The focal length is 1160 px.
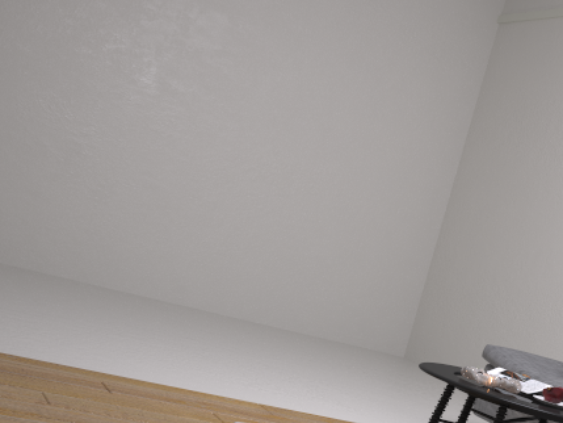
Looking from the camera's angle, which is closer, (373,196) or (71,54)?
(71,54)

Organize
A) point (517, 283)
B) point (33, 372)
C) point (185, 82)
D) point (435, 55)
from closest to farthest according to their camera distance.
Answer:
point (33, 372) → point (517, 283) → point (185, 82) → point (435, 55)

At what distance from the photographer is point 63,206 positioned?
28.8 feet

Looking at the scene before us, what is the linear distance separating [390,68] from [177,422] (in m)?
5.46

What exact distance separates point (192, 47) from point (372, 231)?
2027 mm

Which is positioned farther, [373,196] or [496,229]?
[373,196]

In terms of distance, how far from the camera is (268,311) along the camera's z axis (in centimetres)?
932

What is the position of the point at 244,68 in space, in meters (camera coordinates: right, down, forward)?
(-0.26, -1.08, 9.10)

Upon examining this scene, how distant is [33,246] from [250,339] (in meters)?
1.79

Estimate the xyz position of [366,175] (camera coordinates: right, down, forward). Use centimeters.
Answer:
(69, -29, 949)

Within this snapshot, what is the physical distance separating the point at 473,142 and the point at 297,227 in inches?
64.5

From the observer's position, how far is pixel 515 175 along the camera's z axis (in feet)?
28.9

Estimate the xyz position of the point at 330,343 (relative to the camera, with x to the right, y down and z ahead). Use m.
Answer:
(0.38, 1.04, 9.23)

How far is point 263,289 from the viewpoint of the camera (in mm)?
9299

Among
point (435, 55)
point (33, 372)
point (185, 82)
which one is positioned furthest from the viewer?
point (435, 55)

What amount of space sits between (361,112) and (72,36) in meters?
2.25

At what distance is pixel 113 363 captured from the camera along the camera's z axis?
560cm

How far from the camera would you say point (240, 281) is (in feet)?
30.3

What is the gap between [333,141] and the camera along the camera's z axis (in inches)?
369

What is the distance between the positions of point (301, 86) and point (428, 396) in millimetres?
2897

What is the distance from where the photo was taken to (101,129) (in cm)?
881

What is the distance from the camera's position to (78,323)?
6.62 metres

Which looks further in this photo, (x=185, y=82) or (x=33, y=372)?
(x=185, y=82)
